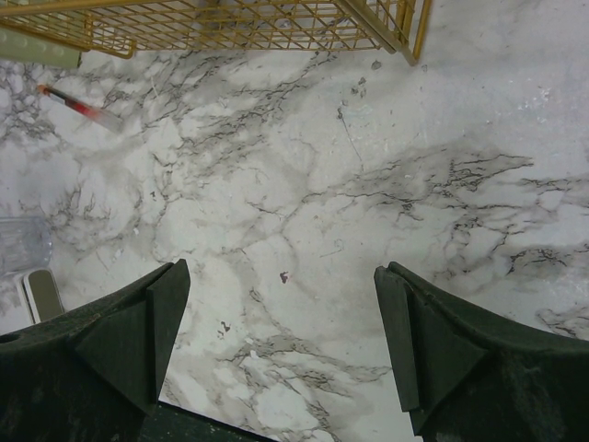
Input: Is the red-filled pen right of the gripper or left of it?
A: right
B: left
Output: B
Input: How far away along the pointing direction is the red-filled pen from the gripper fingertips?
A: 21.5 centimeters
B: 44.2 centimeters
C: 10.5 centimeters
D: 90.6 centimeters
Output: A
